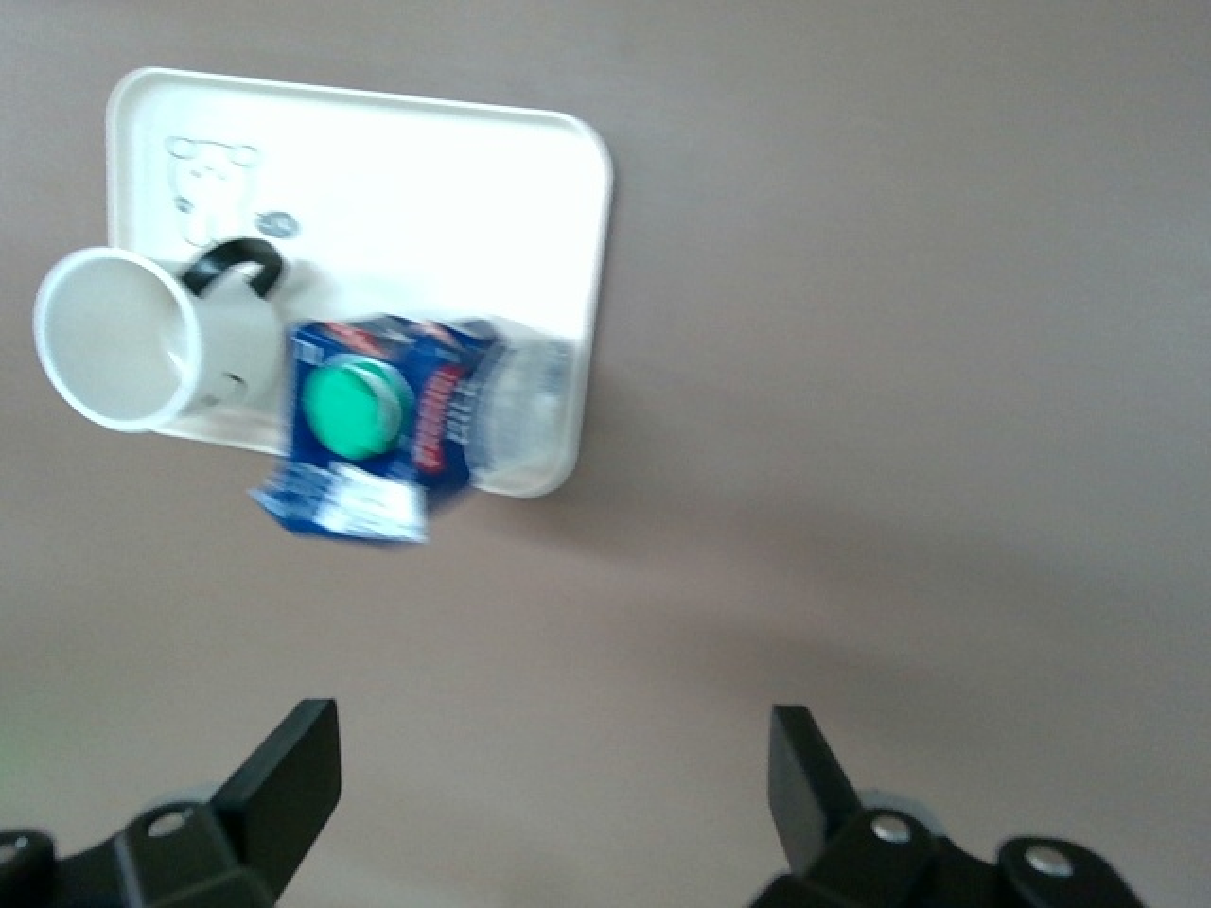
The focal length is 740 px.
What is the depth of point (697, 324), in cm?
42.2
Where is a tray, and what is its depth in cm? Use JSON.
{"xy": [405, 207], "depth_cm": 43.0}
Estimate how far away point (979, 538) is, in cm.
42.4
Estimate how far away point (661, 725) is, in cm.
47.8
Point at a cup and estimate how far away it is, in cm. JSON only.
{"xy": [144, 349], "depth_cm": 42.5}
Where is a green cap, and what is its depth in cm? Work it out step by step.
Position in the image: (354, 401)
Opposite edges: (308, 424), (405, 392)
Size in the image = √((405 − 308)² + (424 − 392)²) = 102 px
Physical size ≈ 3.4 cm
Depth = focal length × physical size / size in the image = 740 × 3.4 / 102 = 24.7 cm
